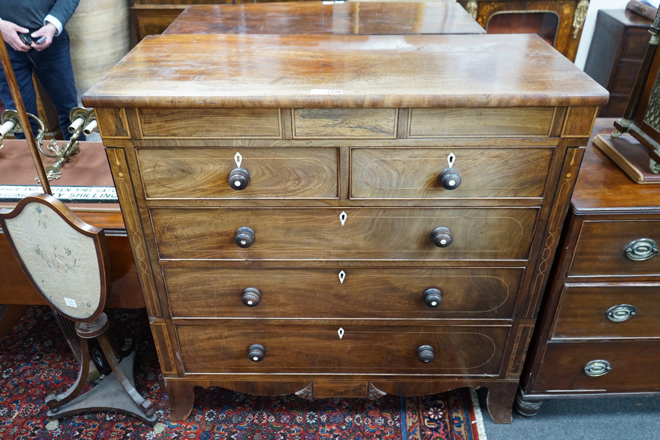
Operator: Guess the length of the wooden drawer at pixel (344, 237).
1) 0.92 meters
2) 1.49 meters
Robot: 1) 0.92 meters
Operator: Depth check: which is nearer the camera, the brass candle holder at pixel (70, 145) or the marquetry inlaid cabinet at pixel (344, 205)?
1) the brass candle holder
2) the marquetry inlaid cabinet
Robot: 2) the marquetry inlaid cabinet
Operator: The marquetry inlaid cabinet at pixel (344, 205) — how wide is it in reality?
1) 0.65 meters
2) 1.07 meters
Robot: 2) 1.07 meters
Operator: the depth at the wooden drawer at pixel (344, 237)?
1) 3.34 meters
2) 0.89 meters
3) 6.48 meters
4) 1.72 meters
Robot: 4) 1.72 meters
